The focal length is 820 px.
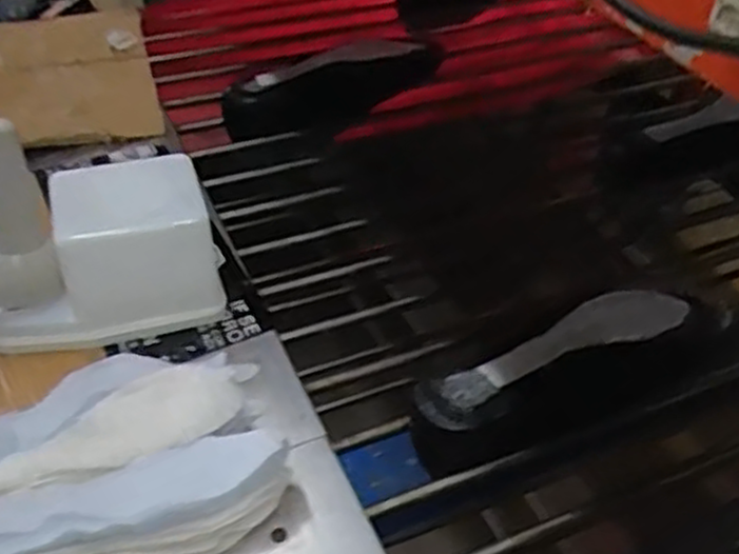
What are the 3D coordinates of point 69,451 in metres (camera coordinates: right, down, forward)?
(-0.193, 0.112, 0.532)

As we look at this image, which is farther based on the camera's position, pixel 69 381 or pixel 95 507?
pixel 69 381

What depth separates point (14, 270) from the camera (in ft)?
2.077

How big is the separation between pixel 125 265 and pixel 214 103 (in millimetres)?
441

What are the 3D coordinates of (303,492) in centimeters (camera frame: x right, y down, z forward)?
(-4.6, 15.0, 56.9)

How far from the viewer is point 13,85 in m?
0.881

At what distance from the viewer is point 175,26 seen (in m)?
1.225

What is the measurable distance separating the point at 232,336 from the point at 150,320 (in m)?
0.065

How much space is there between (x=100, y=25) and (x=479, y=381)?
1.925ft

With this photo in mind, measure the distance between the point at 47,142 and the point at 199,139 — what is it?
0.572 ft

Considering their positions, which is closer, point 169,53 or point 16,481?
point 16,481

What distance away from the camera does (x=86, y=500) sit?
1.681ft

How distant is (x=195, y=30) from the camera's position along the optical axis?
4.024 ft

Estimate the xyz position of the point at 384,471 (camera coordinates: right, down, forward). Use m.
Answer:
(0.014, 0.185, 0.777)

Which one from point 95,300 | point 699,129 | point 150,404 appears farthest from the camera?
point 699,129

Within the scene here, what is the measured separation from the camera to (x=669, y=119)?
92.8 cm

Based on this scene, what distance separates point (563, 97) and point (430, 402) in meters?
0.913

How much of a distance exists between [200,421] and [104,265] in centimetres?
14.7

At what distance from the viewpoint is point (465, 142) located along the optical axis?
4.711 ft

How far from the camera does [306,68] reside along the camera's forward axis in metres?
1.008

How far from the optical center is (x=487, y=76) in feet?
3.689

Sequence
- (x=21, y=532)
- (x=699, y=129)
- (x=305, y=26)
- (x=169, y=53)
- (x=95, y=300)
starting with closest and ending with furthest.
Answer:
(x=21, y=532)
(x=95, y=300)
(x=699, y=129)
(x=169, y=53)
(x=305, y=26)

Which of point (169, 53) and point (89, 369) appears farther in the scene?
point (169, 53)
